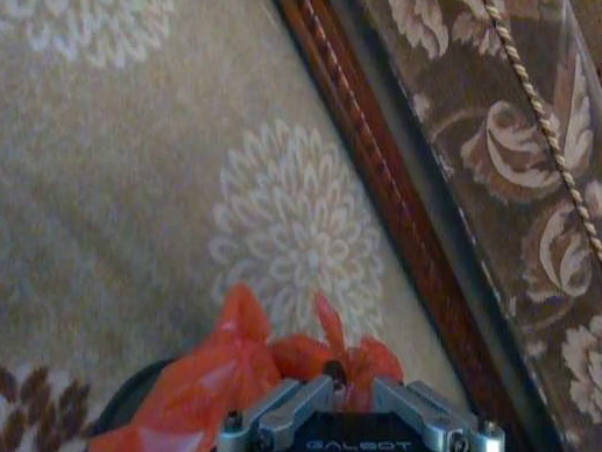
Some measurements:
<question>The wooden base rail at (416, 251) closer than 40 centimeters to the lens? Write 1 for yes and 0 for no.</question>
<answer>0</answer>
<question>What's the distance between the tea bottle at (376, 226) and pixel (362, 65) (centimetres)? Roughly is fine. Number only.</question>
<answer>Not visible.</answer>
